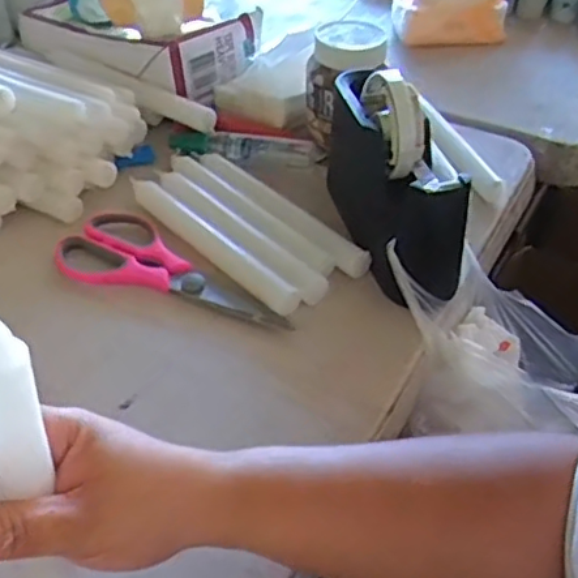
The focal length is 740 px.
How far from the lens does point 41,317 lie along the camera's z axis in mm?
548

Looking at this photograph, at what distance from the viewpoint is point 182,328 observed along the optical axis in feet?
1.743

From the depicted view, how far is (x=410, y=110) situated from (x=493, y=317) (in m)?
0.187

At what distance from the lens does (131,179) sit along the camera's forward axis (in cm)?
65.9

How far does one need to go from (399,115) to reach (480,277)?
141mm

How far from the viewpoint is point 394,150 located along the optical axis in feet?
1.770

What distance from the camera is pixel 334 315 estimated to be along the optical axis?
0.541 m

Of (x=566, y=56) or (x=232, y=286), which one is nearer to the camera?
(x=232, y=286)

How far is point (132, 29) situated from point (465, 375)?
0.492 metres

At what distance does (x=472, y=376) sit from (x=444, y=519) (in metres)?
0.199

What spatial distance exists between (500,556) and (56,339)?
33.5 centimetres

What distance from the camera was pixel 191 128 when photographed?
2.324 feet

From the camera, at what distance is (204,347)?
0.517 meters

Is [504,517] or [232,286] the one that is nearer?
[504,517]

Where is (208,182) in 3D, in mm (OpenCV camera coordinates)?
(-70, -93, 645)

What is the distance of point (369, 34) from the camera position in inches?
25.43

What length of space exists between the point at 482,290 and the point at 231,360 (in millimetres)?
210

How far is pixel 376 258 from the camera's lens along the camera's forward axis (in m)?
0.562

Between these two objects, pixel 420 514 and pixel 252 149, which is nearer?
pixel 420 514

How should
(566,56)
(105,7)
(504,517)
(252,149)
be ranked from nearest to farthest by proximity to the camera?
(504,517)
(252,149)
(105,7)
(566,56)

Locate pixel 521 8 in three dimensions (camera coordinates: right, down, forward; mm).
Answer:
(316, -382, 976)

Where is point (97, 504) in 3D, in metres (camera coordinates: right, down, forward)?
(-0.077, 0.086, 0.308)

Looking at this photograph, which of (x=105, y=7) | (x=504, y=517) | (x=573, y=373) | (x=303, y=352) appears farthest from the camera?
(x=105, y=7)
